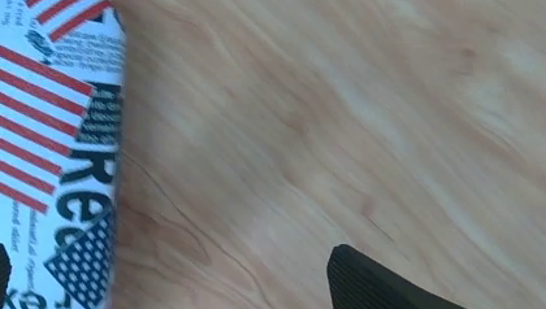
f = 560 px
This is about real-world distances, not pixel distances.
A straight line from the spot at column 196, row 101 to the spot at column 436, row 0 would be 11.1 centimeters long.
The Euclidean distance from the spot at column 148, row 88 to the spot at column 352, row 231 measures 11.4 centimeters.
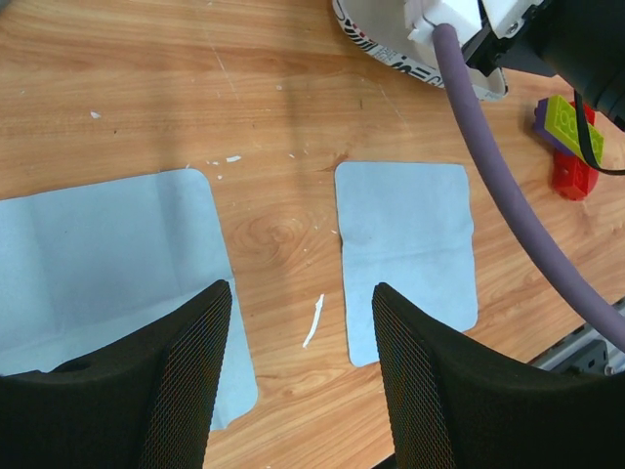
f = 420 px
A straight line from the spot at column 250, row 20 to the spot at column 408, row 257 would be 18.7 centimeters long.
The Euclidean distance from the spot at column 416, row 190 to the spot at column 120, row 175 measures 20.6 centimeters.
